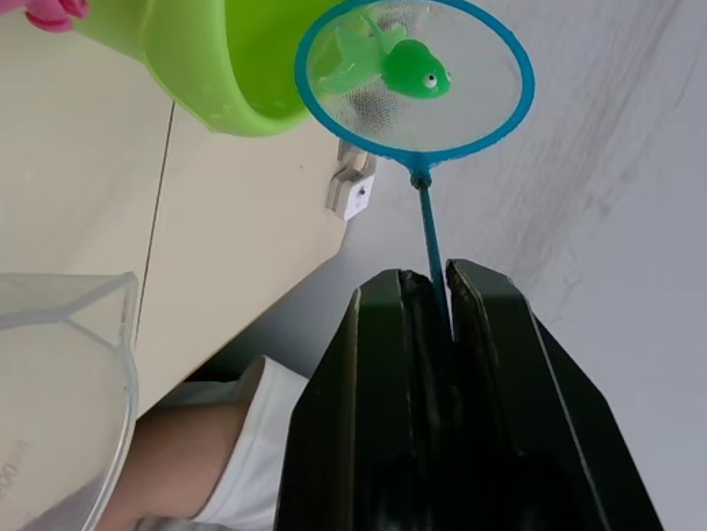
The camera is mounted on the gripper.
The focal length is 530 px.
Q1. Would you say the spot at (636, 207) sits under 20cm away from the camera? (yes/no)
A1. No

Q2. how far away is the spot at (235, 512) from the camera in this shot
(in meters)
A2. Its depth is about 0.597m.

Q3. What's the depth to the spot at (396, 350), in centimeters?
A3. The camera is 6.8cm from the spot at (396, 350).

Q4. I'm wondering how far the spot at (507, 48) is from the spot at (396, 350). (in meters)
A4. My estimate is 0.150m.

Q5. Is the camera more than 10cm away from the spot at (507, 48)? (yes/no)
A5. Yes

